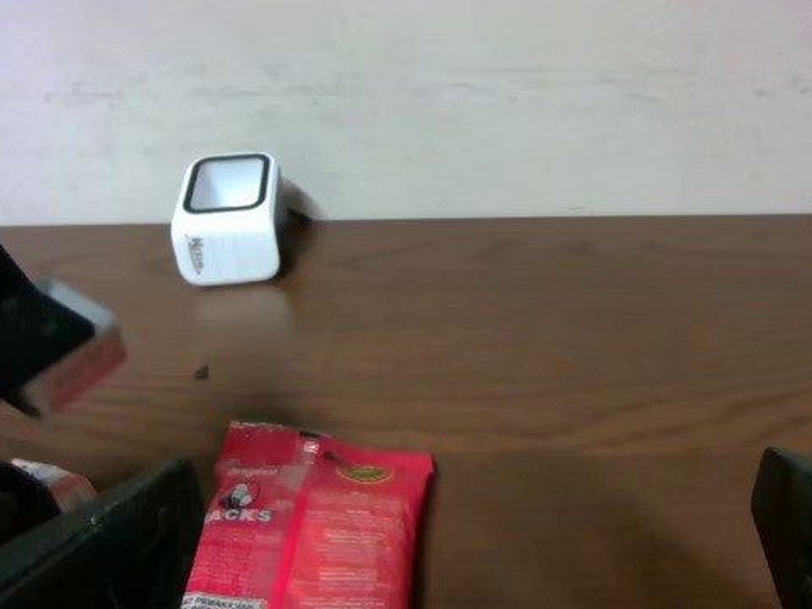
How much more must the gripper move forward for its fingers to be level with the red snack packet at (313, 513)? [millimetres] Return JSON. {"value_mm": 110}
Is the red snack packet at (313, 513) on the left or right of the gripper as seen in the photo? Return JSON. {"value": "left"}
